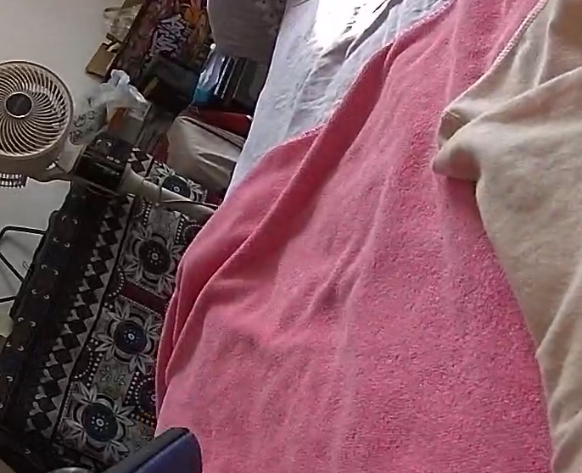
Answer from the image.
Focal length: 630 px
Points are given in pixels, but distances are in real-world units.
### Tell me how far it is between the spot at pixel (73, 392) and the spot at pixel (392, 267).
110.4 centimeters

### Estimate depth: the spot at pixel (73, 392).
120.8 centimeters

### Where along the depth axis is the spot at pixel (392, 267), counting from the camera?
26.2 centimeters

